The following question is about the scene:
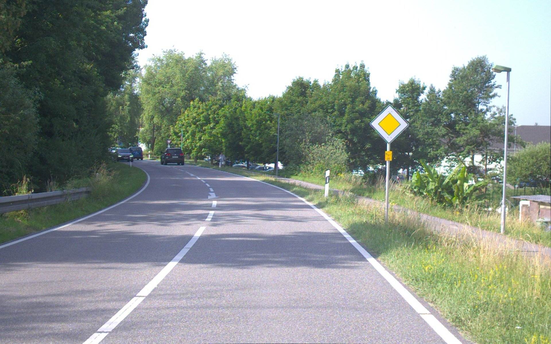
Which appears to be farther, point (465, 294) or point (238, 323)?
point (465, 294)

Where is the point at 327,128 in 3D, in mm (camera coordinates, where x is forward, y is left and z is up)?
(75761, -4125, 3042)

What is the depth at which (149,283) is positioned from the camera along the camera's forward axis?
1243cm

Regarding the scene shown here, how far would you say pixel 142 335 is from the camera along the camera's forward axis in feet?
28.7

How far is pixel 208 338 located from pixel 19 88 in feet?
82.3

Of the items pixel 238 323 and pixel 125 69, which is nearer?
pixel 238 323

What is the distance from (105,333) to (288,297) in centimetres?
297

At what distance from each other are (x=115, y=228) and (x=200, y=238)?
3.14 meters

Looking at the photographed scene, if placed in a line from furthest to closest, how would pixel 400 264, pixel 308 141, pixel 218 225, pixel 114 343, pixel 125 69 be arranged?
pixel 308 141 > pixel 125 69 > pixel 218 225 > pixel 400 264 > pixel 114 343

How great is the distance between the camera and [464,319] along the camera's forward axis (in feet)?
30.8

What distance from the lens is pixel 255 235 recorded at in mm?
20409

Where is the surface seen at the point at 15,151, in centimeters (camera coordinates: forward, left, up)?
(3281, 861, 58)

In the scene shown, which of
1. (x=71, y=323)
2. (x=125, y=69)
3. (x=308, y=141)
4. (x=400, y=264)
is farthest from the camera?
(x=308, y=141)

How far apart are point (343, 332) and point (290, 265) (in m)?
5.72

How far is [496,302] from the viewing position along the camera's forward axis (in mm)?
9141

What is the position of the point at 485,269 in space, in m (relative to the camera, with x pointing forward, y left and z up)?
(13.27, -2.85, -1.35)

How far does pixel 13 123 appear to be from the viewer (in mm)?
32913

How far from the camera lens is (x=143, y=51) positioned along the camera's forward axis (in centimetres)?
6951

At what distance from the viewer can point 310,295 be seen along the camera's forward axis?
1143 cm

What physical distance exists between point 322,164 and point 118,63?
16.2m

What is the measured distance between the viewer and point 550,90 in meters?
7.47

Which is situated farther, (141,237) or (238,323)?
(141,237)

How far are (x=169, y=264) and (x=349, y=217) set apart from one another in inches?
421
